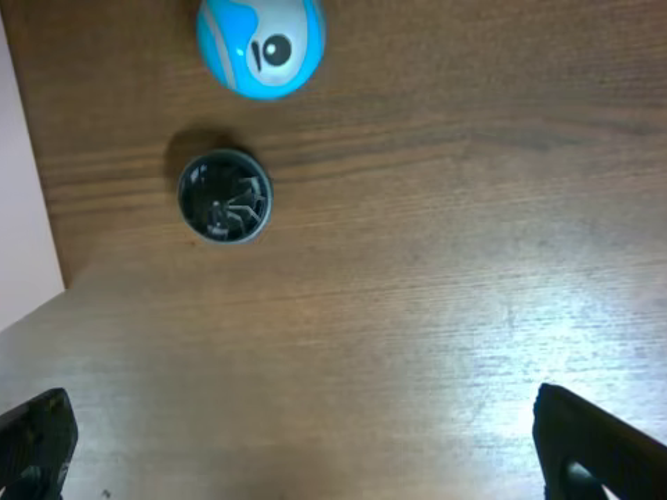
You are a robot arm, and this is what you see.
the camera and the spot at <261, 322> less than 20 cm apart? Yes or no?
No.
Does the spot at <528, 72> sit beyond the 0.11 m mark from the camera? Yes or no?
Yes.
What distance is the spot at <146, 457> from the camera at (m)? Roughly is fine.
Depth: 0.32 m.
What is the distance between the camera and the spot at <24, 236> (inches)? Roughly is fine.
It's about 9 in away.
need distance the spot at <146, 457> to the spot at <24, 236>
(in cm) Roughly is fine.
It comes to 18 cm.
